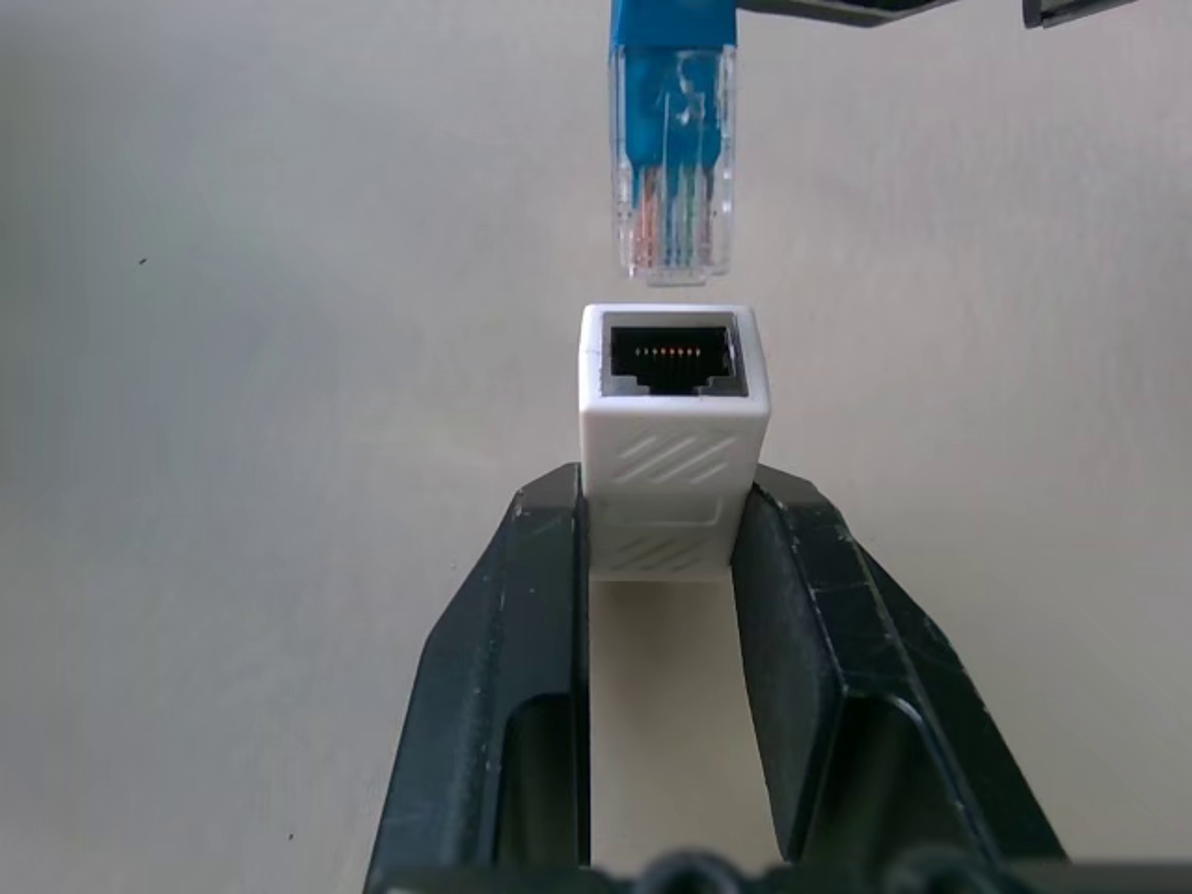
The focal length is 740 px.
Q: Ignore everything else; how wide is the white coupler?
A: 2.0 cm
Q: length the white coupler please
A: 3.6 cm
